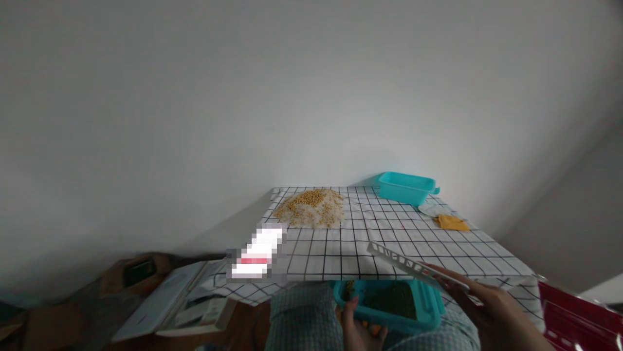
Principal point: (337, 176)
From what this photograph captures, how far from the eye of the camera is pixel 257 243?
391mm

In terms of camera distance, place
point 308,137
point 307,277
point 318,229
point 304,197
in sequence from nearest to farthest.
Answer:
point 307,277, point 318,229, point 304,197, point 308,137

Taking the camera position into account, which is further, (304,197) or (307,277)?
(304,197)

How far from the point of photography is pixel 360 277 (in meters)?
0.319

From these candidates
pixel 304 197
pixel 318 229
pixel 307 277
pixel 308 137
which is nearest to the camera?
pixel 307 277

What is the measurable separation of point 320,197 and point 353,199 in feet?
0.444

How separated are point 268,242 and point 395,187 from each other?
0.465 metres

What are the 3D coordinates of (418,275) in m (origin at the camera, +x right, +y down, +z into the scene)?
(0.136, 0.220, 0.259)

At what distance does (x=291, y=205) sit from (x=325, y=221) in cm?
14.4

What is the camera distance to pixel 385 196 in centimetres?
61.8

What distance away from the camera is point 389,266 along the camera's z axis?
0.333 metres

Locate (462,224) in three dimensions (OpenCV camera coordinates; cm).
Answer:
(37.3, 19.0, 46.0)

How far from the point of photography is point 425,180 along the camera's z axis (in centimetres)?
58.6

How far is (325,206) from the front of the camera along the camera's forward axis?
20.29 inches

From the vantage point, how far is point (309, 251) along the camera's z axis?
37.3 cm

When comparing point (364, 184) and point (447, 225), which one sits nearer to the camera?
point (447, 225)

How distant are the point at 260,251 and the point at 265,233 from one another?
57mm

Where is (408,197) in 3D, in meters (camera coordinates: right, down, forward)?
(0.262, 0.103, 0.566)

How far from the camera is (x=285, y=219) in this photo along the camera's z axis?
47.9 centimetres

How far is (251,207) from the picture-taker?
775 millimetres

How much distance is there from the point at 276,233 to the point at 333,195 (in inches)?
10.36

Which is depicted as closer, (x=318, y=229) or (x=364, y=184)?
(x=318, y=229)

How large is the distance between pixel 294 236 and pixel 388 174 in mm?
466
